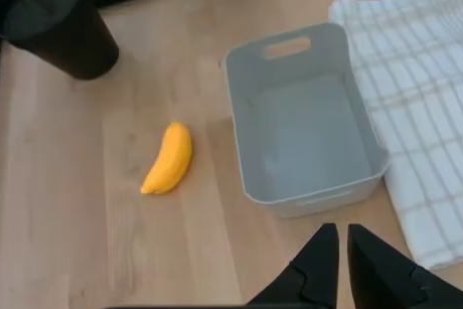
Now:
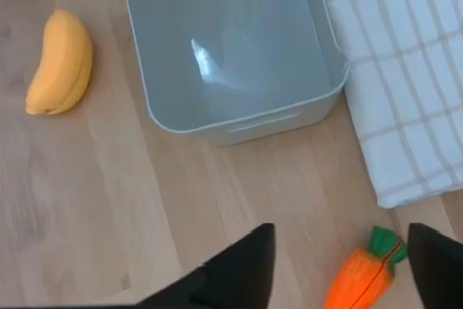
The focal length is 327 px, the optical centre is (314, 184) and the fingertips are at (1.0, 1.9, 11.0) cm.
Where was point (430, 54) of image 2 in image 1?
[449, 149]
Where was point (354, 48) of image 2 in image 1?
[390, 145]
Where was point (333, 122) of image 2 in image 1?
[374, 201]
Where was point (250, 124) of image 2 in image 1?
[315, 199]
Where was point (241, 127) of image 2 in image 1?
[307, 201]
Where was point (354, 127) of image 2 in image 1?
[392, 204]
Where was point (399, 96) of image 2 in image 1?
[427, 180]
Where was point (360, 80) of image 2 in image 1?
[396, 167]
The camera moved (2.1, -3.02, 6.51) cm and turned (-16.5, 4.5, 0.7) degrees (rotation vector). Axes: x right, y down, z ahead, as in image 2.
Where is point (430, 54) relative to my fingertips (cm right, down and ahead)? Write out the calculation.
Match in image 1: (449, 149)
Lens distortion: small
Corrected for the turn = (449, 149) rotated by (16.5, -4.5, -0.7) degrees = (428, 49)
Parallax in y = 49 - 54 = -5 px, too small to triangulate
Depth by eye ≈ 27.9 cm
Right of the camera = (x - centre x) × depth / focal length = (430 - 314) × 27.9 / 327 = 9.9 cm
Down from the camera = (y - centre y) × depth / focal length = (54 - 184) × 27.9 / 327 = -11.1 cm
From the fingertips = (right, down, depth) - fingertips = (9.9, -11.1, 27.9) - (1.0, 1.9, 11.0) = (8.9, -13.0, 16.9) cm
Between the fingers? no
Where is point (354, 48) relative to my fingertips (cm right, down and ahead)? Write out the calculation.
Match in image 1: (390, 145)
Lens distortion: small
Corrected for the turn = (390, 145) rotated by (16.5, -4.5, -0.7) degrees = (367, 44)
Parallax in x = 367 - 354 = 13 px
Pixels from centre = 367 - 314 = 53 px
Depth = (focal length × move right - pixels from centre × move ahead) / parallax = (327 × 2.1 - 53 × 6.51) / 13 = (686.7 - 345.03) / 13 = 341.67 / 13 = 26.3 cm
Right of the camera = (x - centre x) × depth / focal length = (354 - 314) × 26.3 / 327 = 3.2 cm
Down from the camera = (y - centre y) × depth / focal length = (48 - 184) × 26.3 / 327 = -10.9 cm
From the fingertips = (right, down, depth) - fingertips = (3.2, -10.9, 26.3) - (1.0, 1.9, 11.0) = (2.2, -12.8, 15.3) cm
Between the fingers? no
